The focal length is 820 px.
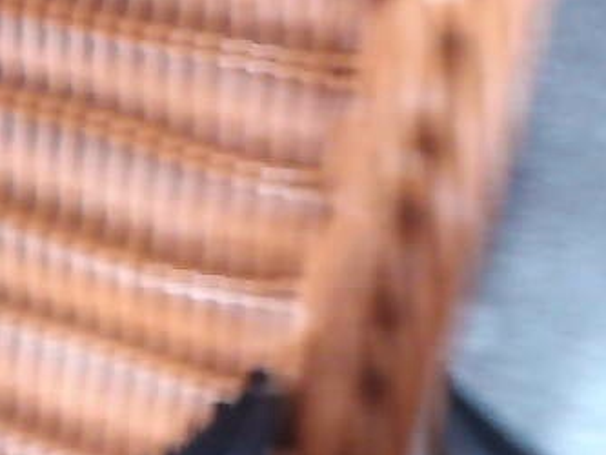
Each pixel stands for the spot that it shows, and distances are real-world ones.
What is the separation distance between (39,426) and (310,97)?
89 mm

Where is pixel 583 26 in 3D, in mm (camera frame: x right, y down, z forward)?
(50, -36, 144)

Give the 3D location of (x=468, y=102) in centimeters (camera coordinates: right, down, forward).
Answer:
(2.3, -1.7, 11.2)

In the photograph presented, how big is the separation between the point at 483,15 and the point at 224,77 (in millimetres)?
60

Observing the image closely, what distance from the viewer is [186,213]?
0.161 meters

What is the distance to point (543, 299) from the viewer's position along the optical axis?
0.151 meters

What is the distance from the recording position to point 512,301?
153mm

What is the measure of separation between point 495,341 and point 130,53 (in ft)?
0.294

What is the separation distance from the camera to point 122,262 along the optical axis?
0.166 meters

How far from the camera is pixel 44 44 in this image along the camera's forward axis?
0.549ft

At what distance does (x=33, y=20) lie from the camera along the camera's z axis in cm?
16.7

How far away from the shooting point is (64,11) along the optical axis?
6.50 inches

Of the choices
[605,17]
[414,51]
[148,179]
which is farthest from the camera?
[148,179]

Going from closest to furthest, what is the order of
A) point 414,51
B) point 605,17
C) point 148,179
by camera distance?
point 414,51
point 605,17
point 148,179

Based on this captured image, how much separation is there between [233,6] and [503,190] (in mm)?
61

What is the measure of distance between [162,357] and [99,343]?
15 millimetres

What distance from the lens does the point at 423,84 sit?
0.111m

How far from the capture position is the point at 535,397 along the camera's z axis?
0.153m

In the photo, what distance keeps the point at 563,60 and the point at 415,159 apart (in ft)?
0.165

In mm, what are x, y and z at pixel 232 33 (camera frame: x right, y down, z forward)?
(-13, -36, 155)

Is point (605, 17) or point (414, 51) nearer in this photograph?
point (414, 51)

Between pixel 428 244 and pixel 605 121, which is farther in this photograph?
pixel 605 121
